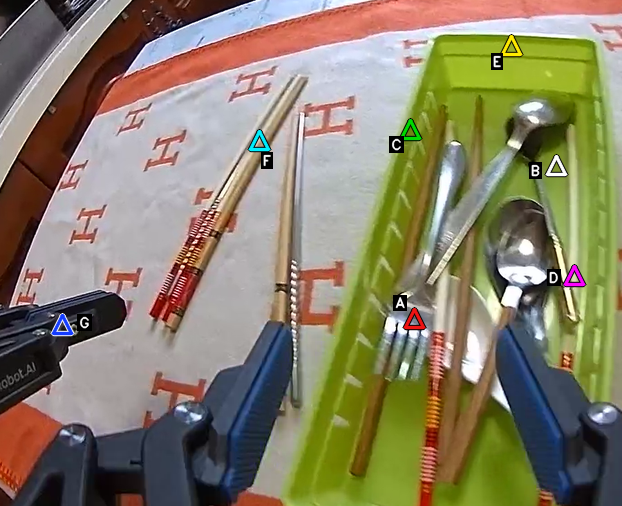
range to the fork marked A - 20 centimeters
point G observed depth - 17 centimeters
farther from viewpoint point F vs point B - Point F
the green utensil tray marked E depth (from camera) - 24 centimeters
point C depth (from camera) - 23 centimeters
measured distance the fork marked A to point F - 21 centimeters
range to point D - 19 centimeters
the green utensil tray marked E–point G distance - 31 centimeters
